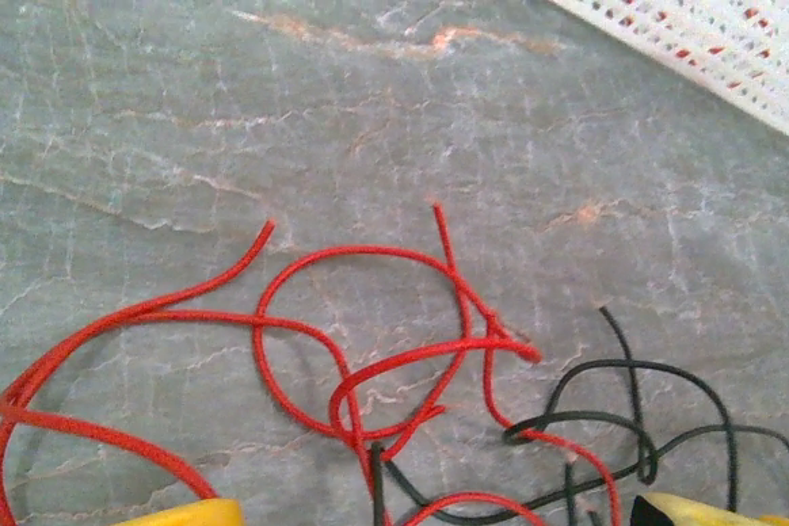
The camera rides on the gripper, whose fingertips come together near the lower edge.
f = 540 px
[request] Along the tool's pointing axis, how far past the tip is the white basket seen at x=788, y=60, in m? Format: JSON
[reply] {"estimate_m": 0.259}
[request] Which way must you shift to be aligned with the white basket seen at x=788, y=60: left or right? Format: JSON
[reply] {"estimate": "right"}
